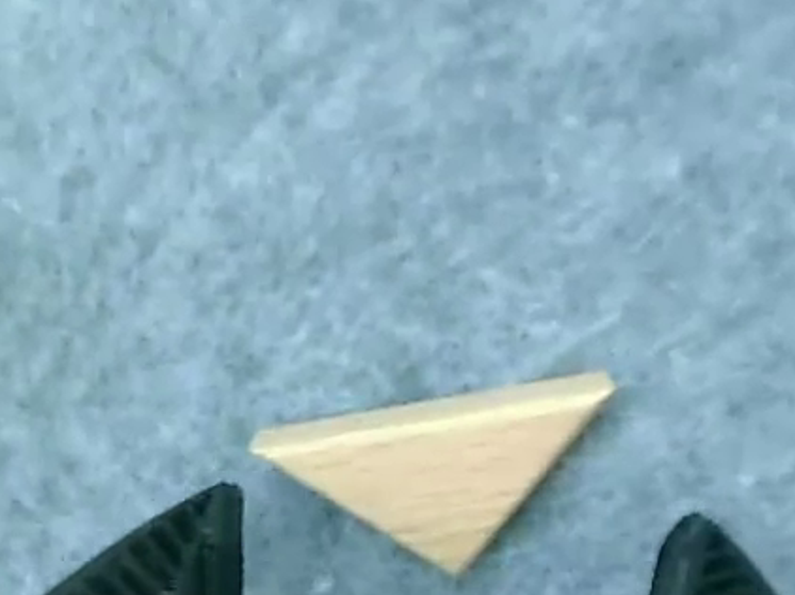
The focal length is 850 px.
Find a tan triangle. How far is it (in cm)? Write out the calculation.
Position in the image: (436, 471)
Edges: (429, 402), (459, 573)
Apparent span = √((459 − 429)² + (573 − 402)²) = 174 px
True span ≈ 2.4 cm
Distance = focal length × true span ÷ apparent span = 850 × 2.4 ÷ 174 = 11.7 cm
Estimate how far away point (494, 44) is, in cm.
10.8
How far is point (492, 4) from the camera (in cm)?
10.7
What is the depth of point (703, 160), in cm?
10.7
